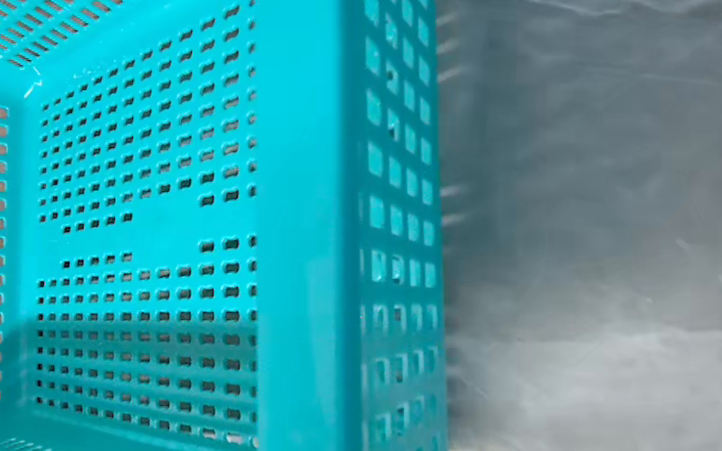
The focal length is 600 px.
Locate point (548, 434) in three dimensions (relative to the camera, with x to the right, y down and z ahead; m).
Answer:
(0.055, 0.059, 0.185)

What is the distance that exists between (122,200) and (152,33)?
70 millimetres

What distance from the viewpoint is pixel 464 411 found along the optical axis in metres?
0.199

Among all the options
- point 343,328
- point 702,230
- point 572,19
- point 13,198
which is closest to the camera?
point 343,328

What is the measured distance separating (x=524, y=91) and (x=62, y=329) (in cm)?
22.7

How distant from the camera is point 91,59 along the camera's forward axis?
0.285 metres

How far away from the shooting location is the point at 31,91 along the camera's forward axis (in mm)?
315

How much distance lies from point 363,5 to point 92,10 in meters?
0.213

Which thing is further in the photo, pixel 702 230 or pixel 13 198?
pixel 13 198

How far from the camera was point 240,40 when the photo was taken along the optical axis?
234 millimetres

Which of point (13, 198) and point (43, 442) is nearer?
point (43, 442)

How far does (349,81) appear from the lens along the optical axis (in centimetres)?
9.0

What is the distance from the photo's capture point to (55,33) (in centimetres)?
28.0

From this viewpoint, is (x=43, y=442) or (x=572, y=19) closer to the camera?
(x=572, y=19)

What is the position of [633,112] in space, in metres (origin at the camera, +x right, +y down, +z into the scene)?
(0.077, -0.030, 0.187)

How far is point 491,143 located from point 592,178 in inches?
1.35

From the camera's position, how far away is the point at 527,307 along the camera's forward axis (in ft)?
0.637

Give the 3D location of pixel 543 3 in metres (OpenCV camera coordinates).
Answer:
(0.057, -0.066, 0.206)

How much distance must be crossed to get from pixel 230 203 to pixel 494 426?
4.71 inches

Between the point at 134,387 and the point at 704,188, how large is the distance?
0.694 ft

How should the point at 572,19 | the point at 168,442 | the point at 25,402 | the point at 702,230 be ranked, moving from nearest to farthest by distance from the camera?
the point at 702,230
the point at 572,19
the point at 168,442
the point at 25,402

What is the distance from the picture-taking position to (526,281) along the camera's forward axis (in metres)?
0.195

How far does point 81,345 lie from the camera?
266mm
